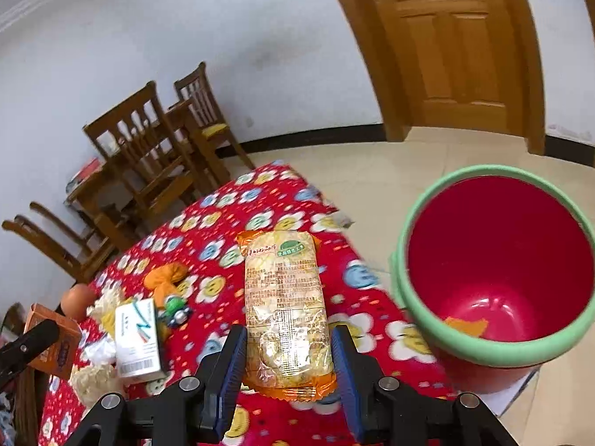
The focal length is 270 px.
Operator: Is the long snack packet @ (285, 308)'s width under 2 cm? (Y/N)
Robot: N.
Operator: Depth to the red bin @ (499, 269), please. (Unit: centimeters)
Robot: 34.8
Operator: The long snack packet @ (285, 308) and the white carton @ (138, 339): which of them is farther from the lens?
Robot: white carton
